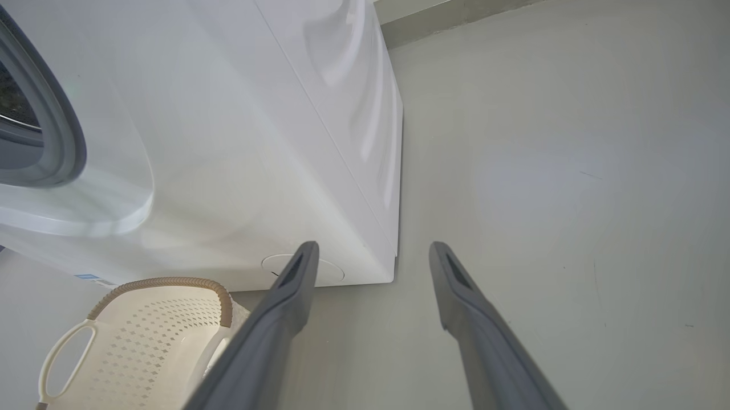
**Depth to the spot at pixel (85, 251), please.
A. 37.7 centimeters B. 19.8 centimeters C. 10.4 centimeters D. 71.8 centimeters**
A

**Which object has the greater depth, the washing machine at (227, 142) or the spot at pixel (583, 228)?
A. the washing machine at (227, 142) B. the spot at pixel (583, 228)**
B

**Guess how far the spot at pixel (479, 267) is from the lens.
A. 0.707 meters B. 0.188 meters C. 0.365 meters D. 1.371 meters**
C

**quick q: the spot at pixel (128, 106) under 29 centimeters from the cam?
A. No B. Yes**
B

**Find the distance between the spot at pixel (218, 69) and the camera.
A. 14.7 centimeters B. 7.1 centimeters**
A

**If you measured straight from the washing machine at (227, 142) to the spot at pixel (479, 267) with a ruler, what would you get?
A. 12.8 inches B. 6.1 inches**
A

